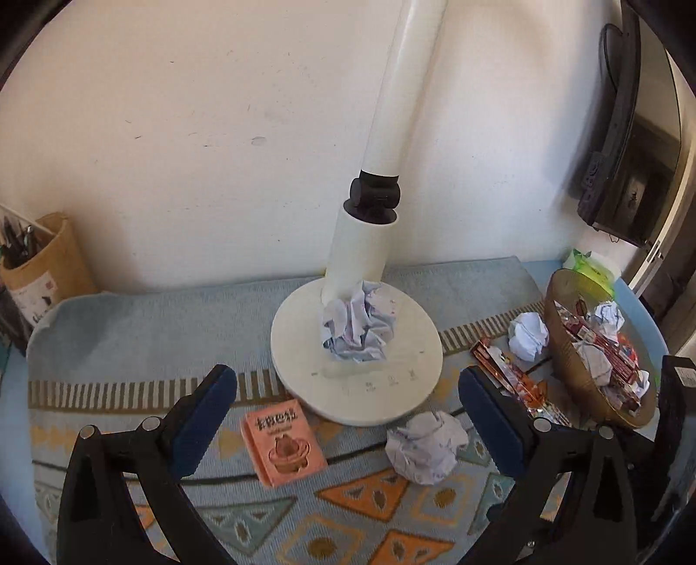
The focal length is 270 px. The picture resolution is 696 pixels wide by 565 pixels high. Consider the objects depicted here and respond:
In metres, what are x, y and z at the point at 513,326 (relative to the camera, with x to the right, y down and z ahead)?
(0.196, 0.043, 0.267)

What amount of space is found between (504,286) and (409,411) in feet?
0.895

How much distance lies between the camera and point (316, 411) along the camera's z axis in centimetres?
18.2

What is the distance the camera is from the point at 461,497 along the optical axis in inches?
5.90

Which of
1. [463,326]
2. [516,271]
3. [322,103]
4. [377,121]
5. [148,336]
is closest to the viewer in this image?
[377,121]

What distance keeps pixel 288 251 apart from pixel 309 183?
7.7 centimetres

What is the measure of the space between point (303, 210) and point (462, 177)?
0.185 m

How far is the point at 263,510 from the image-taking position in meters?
0.129

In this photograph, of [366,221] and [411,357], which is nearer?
[366,221]

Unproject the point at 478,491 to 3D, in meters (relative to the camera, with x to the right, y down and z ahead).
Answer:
(0.110, 0.166, 0.153)

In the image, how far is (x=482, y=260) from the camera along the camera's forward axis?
38.8cm

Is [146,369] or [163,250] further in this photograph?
[163,250]

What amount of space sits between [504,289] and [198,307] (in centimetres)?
40.2

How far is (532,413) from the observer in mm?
204

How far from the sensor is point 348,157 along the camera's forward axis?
218 mm

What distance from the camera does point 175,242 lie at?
217 mm

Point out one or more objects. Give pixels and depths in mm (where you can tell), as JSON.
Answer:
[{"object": "green packet", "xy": [592, 263]}, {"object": "white desk lamp", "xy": [352, 395], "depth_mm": 192}, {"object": "pink card box", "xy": [283, 443], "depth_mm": 153}, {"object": "pale blue woven mat", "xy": [144, 317], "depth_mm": 214}, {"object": "cardboard pen holder", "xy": [44, 265]}]

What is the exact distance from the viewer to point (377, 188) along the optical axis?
6.78 inches
